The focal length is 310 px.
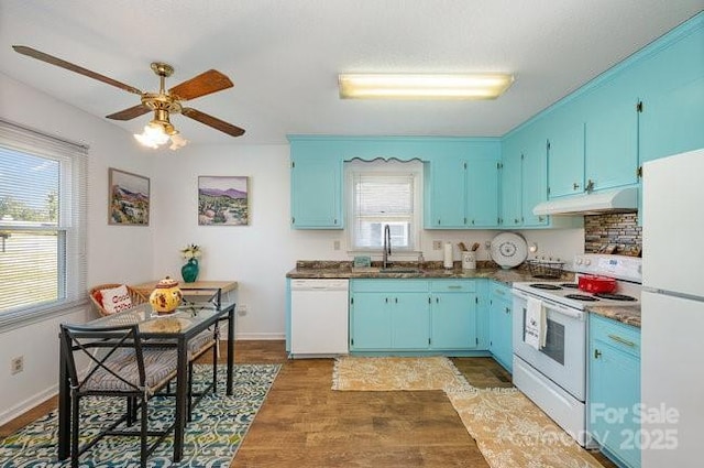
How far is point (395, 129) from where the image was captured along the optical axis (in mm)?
3340

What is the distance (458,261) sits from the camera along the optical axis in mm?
3934

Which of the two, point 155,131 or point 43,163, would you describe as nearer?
point 155,131

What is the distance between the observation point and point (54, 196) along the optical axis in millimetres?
2674

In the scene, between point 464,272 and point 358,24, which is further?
point 464,272

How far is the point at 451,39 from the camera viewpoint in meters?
1.82

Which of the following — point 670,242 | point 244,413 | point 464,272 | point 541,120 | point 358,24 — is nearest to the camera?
point 670,242

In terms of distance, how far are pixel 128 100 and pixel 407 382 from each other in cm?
347

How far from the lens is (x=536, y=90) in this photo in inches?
97.3

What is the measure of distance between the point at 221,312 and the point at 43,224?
1704 millimetres

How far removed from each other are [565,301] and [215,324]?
2617 millimetres

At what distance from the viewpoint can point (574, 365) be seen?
2.03m

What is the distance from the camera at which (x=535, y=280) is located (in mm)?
2873

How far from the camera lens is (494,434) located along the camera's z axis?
210 cm

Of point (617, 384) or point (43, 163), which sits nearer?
point (617, 384)

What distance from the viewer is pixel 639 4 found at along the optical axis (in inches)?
60.8

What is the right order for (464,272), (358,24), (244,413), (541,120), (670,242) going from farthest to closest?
1. (464,272)
2. (541,120)
3. (244,413)
4. (358,24)
5. (670,242)

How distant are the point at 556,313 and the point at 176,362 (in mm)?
2588

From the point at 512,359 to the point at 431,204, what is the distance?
1776 mm

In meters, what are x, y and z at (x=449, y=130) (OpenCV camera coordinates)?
(1.06, -1.12, 3.39)

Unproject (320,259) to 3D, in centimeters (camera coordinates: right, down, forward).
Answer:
(-40, 32, 396)

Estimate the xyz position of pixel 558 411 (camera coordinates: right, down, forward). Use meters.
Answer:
(1.43, 1.23, 2.17)

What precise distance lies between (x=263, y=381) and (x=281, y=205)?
2051mm
